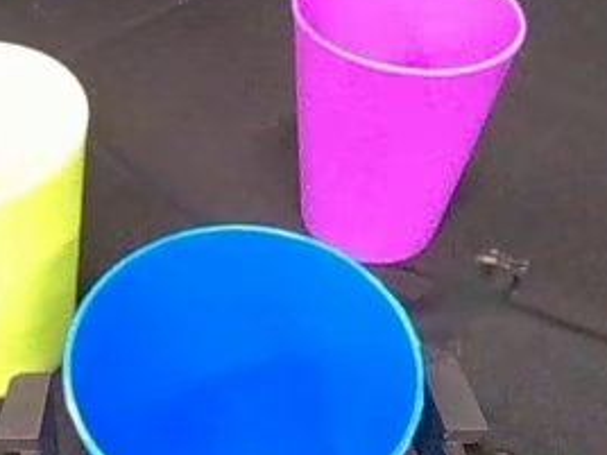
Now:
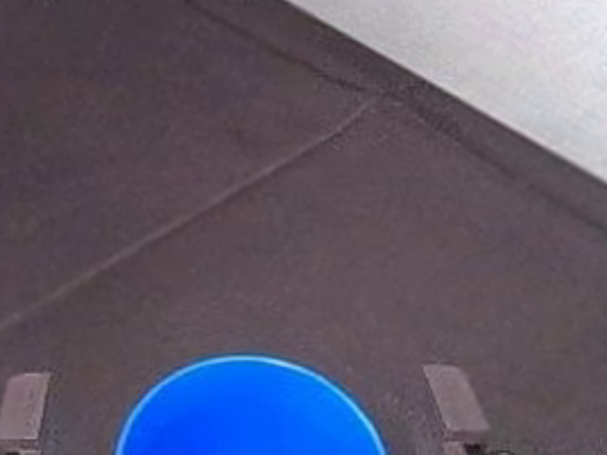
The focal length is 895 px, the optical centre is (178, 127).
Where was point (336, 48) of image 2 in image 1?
out of view
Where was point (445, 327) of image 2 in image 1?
[535, 17]
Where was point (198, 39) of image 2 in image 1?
out of view
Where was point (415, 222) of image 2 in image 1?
out of view
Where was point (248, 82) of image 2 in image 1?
out of view
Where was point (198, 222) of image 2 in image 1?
out of view
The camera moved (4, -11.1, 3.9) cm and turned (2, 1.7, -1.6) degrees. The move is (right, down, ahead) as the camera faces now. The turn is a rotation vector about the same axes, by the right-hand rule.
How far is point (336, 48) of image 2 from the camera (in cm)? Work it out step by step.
Same point in image 1: out of view, so can't triangulate
Depth ≈ 52.1 cm
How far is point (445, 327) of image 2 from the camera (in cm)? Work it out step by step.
Same point in image 1: (535, 17)
Lens distortion: small
Corrected for the turn = (535, 17) rotated by (-2, -1.7, 1.6) degrees = (506, 59)
Disparity in y = 59 − 327 = -268 px
Pixels from centre = 59 − 127 = -68 px
Depth = (focal length × move down − pixels from centre × move ahead) ÷ disparity = (895 × (-11.1) − (-68) × 3.9) ÷ (-268) = (-9934.5 − (-265.2)) ÷ (-268) = -9669.3 ÷ (-268) = 36.1 cm
